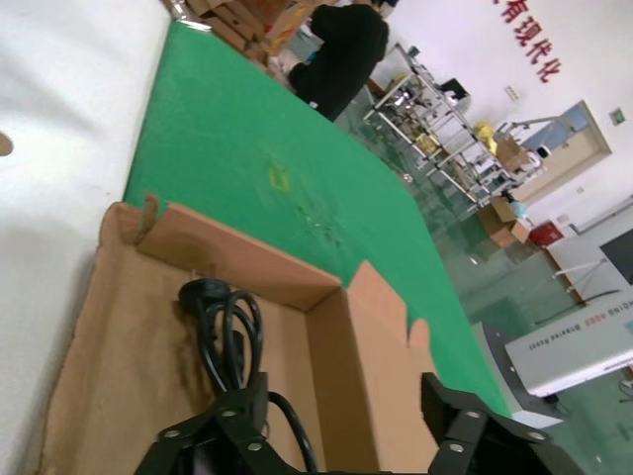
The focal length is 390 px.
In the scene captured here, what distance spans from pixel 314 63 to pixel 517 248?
15.662ft

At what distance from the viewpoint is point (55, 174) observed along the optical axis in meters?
0.286

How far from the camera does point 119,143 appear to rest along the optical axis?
1.150 feet

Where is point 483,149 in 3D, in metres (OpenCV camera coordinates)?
(2.142, -1.171, 5.026)

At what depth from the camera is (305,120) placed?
69.6cm

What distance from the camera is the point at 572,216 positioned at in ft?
20.907

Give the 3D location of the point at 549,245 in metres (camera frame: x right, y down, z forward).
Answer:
(3.975, 0.104, 6.625)

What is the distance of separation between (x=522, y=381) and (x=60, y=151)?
2.364 meters

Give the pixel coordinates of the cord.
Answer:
(222, 332)

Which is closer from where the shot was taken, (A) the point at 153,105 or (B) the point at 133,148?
(B) the point at 133,148

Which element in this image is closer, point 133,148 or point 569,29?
point 133,148

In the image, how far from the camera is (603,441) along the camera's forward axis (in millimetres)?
3382

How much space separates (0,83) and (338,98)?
205.3 centimetres

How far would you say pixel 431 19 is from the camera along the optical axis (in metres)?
4.565

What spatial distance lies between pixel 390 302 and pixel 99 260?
315mm

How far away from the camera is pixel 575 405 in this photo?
345.6 cm

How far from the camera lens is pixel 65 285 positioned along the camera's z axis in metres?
0.245

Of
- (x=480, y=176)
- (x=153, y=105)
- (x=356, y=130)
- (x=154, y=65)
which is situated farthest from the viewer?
(x=480, y=176)
